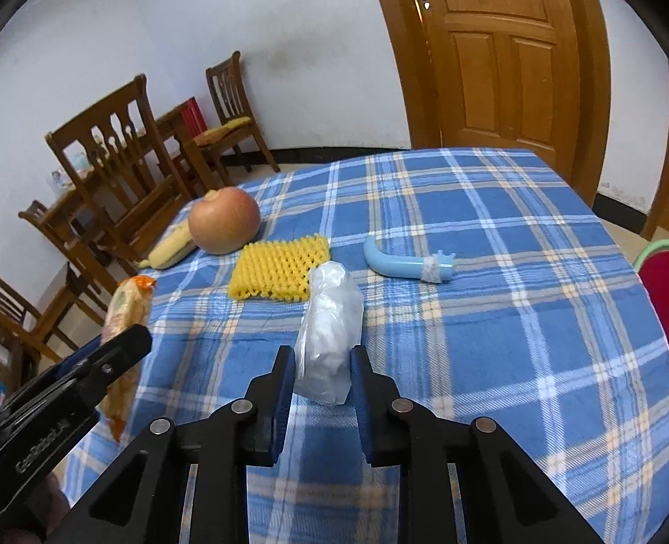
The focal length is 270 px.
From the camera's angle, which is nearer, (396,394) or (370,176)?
(396,394)

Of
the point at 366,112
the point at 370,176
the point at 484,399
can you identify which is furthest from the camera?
the point at 366,112

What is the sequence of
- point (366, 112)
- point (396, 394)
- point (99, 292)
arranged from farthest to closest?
point (99, 292) → point (366, 112) → point (396, 394)

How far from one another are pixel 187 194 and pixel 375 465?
114.2 centimetres

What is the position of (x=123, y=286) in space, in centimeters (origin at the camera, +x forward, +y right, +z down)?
(12.9, -12.6, 0.7)

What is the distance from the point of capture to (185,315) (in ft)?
0.723

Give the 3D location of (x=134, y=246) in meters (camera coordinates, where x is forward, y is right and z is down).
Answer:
(0.793, -0.714, -0.100)

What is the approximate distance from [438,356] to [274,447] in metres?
0.114

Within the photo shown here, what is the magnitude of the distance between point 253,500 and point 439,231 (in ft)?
0.779

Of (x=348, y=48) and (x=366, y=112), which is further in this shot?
(x=366, y=112)

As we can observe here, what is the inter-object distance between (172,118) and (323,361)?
1.296 m

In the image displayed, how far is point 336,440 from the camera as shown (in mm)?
129

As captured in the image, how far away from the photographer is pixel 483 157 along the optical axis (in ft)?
0.980

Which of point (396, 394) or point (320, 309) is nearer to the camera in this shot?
point (396, 394)

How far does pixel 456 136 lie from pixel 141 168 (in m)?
1.497

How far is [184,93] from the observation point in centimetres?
163.0

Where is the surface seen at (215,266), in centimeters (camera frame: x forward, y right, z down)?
(26.0, -12.0, -0.6)

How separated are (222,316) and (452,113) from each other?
4.928 ft

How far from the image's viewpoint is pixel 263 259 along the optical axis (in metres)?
0.216

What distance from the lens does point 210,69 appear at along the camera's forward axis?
4.420 feet

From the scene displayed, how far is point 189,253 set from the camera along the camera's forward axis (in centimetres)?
29.6

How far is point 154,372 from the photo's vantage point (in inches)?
7.34

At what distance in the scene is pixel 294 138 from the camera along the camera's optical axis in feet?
5.401
